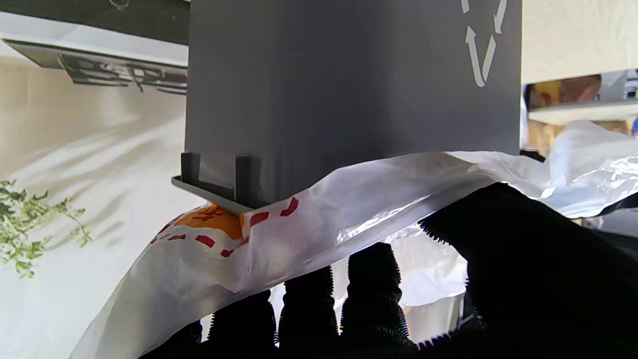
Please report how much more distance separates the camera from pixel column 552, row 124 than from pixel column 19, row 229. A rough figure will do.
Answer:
Approximately 1.60 m
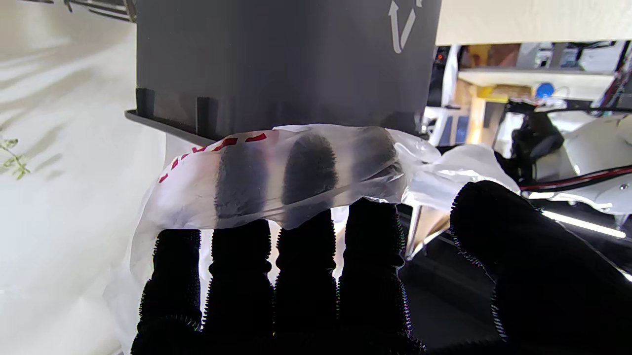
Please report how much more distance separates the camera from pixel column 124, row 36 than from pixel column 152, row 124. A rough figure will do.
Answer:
Approximately 0.20 m
